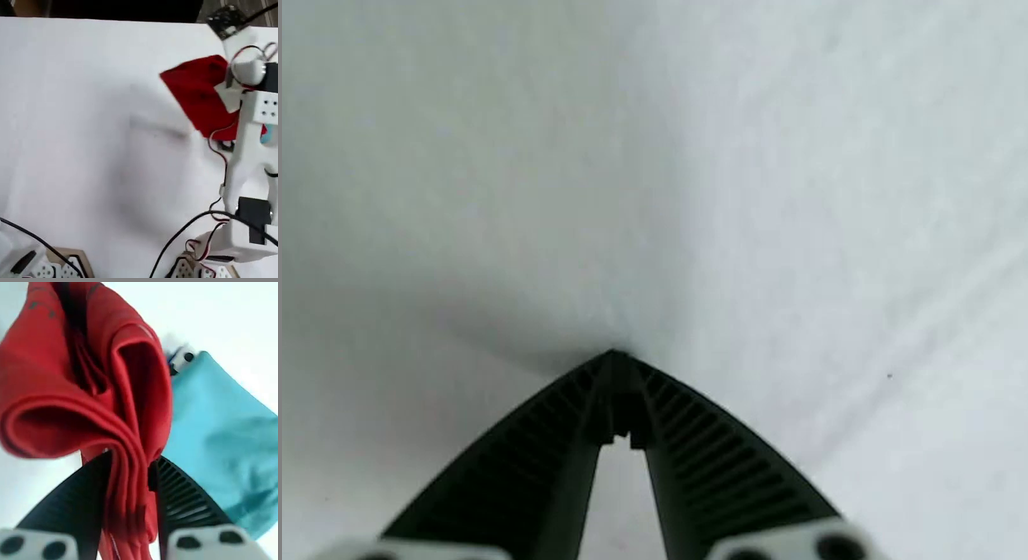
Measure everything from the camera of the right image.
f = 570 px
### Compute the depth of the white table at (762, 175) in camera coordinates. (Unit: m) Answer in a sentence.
By my estimate, the white table at (762, 175) is 0.128 metres from the camera.

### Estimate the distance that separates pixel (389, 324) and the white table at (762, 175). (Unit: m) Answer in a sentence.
The distance separating pixel (389, 324) and the white table at (762, 175) is roughly 0.095 metres.

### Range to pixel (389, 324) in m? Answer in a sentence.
The photo places pixel (389, 324) at a depth of 0.139 metres.

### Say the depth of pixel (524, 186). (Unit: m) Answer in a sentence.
Along the camera's viewing axis, pixel (524, 186) is 0.125 metres out.

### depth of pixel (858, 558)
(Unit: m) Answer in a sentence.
From the viewpoint of this photo, pixel (858, 558) is 0.076 metres away.

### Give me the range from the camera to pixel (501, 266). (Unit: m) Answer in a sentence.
The photo places pixel (501, 266) at a depth of 0.133 metres.

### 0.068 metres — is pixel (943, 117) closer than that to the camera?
No.

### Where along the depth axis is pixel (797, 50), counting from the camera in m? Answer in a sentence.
The photo places pixel (797, 50) at a depth of 0.118 metres.

